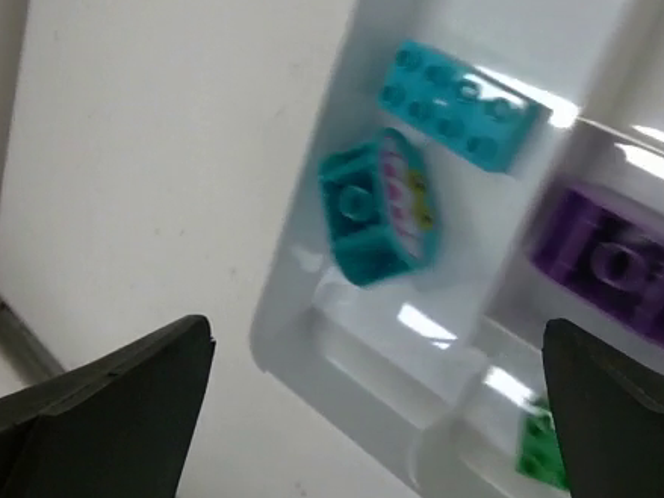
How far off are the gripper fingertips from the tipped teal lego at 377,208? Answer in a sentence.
Distance is 99 mm.
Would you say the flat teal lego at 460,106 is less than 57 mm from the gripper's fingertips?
No.
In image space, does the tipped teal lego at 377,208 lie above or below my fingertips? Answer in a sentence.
In the picture, the tipped teal lego at 377,208 is above the fingertips.
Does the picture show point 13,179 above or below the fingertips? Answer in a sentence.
In the picture, point 13,179 is above the fingertips.
